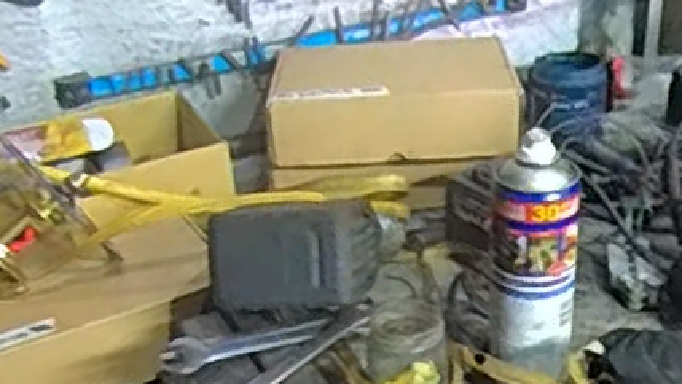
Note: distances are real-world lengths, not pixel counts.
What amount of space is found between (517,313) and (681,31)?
2.642 feet

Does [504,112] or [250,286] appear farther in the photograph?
[504,112]

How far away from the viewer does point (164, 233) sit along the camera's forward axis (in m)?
0.928

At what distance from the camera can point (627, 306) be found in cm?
90.0

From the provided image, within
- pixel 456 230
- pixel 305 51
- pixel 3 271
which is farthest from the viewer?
pixel 305 51

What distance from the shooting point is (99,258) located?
89.5 cm

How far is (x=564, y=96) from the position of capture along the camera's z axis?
1.231m

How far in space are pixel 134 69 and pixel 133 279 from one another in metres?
0.368

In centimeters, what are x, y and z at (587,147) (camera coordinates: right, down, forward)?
(25.1, -4.5, 98.6)

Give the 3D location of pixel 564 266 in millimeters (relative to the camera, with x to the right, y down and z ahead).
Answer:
(169, 57, 721)

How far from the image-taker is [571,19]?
1.436 metres

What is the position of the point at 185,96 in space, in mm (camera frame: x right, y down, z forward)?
(-191, -116, 1220)

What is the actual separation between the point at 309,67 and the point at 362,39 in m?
0.089

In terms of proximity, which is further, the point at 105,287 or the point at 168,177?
the point at 168,177

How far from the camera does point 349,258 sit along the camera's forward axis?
717mm

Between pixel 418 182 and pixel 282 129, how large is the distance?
0.518ft

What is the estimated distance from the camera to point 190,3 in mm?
1197

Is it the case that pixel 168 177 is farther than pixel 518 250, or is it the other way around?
pixel 168 177

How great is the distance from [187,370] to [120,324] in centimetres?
16.3

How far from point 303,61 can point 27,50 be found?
325mm

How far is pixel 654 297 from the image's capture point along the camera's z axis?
0.886 m

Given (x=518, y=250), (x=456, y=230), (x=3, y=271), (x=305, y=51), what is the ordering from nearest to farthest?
(x=518, y=250) → (x=3, y=271) → (x=456, y=230) → (x=305, y=51)

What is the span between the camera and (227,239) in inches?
28.21
